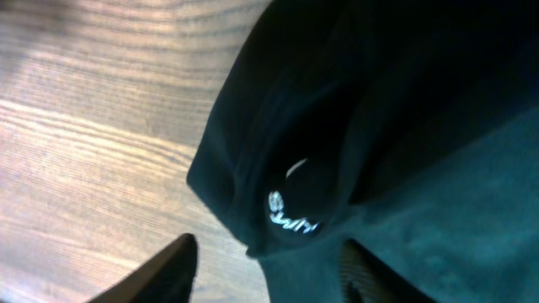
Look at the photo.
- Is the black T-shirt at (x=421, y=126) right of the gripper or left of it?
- Right
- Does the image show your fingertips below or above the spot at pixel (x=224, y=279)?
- Above
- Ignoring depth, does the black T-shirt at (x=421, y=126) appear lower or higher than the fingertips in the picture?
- Higher
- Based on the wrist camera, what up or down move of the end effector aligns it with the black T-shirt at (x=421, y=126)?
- 2.6 cm up
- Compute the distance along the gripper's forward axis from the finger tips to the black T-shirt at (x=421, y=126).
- Around 5.1 cm
